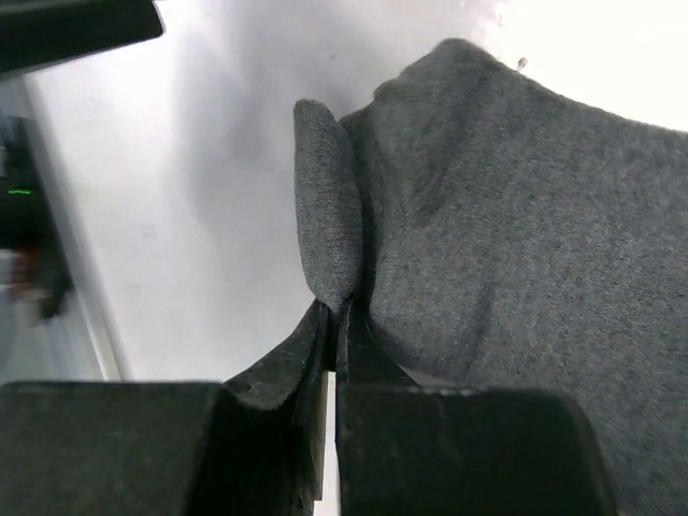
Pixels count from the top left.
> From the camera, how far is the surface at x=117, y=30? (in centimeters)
Around 16.0 centimeters.
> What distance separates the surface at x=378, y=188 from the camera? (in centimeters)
Roughly 14.2 centimeters from the viewpoint.
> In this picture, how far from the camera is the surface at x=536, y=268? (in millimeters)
About 114 millimeters from the camera.
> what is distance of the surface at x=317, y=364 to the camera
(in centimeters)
The surface at x=317, y=364 sits about 9.0 centimeters away.
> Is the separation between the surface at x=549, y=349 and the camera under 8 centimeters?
no
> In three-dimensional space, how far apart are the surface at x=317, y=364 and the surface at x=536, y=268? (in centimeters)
Somewhere around 6.5 centimeters.
